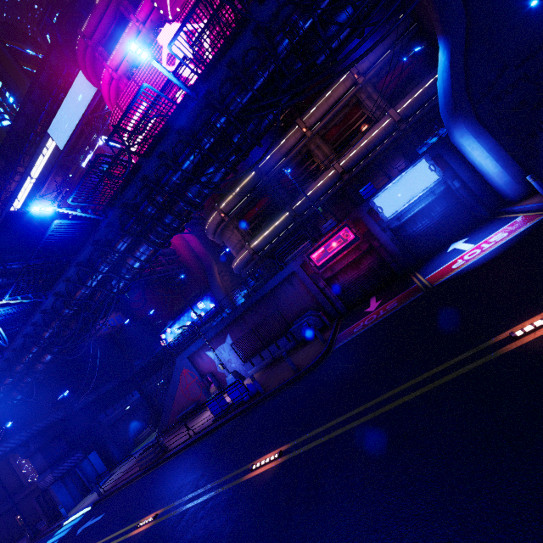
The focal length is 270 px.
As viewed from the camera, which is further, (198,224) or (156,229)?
(198,224)

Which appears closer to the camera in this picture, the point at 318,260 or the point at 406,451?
the point at 406,451

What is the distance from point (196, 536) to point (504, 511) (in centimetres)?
723

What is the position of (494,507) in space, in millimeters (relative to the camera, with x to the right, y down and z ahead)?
(2615, 2774, 3188)

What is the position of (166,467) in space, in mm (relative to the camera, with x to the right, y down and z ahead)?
(-5771, 10771, 14953)

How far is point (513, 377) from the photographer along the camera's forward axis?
457cm

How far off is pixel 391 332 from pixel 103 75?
35.5 metres

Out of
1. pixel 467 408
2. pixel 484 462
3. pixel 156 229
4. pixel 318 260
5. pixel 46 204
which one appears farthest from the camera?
pixel 46 204

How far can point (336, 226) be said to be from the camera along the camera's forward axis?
55.7 ft

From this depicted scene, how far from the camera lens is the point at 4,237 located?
19766 millimetres

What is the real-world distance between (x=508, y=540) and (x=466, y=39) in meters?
17.6

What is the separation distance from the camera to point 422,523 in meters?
3.56

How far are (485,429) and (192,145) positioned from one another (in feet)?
45.8

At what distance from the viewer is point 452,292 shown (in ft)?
30.4

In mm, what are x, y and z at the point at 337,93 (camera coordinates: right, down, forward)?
(4995, -13503, 20625)

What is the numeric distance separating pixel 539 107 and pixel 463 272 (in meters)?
8.68

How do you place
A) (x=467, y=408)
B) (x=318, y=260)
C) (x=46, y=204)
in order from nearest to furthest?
(x=467, y=408) < (x=318, y=260) < (x=46, y=204)

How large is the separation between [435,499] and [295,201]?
69.6 feet

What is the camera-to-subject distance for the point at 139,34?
25.7 meters

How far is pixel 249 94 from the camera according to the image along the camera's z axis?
1218cm

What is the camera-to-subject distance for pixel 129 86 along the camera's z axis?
2567 cm

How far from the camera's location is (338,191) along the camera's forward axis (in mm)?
22469

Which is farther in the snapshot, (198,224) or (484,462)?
(198,224)
